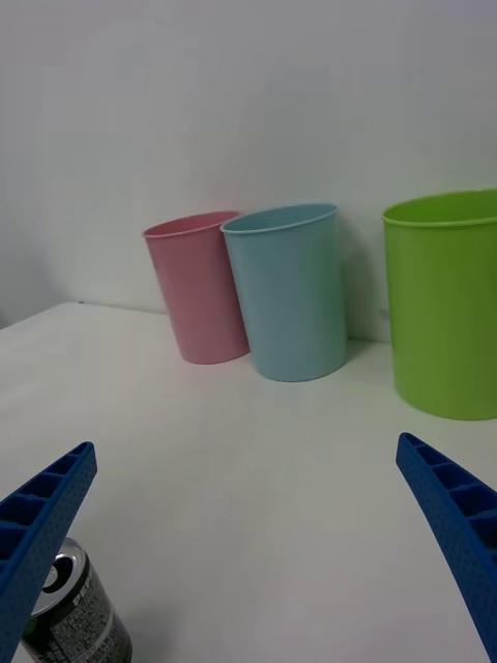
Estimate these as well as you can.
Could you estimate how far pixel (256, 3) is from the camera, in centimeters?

53.4 cm

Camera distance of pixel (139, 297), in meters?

0.975 m

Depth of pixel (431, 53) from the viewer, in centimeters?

44.7 cm

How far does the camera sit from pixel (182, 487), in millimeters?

436 mm

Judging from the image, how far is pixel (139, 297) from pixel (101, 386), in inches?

13.6 in

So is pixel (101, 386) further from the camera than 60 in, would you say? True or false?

false

